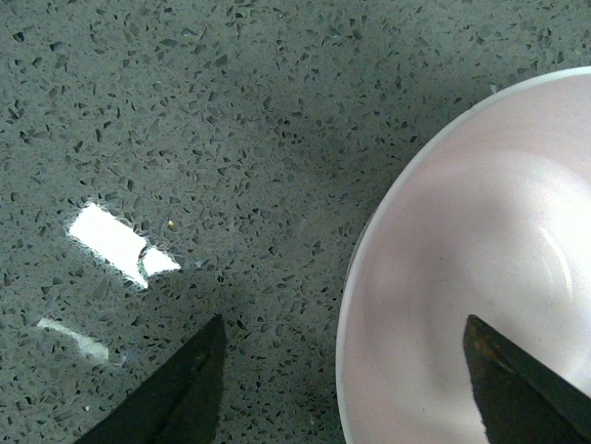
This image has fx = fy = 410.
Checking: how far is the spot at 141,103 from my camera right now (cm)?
About 11.4 cm.
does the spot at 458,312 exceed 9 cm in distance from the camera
Yes.
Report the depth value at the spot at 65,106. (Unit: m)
About 0.112 m.
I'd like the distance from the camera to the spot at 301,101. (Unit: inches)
About 4.7 in.
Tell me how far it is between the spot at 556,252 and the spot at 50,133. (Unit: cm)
About 15.4 cm.
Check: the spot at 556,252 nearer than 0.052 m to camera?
No.
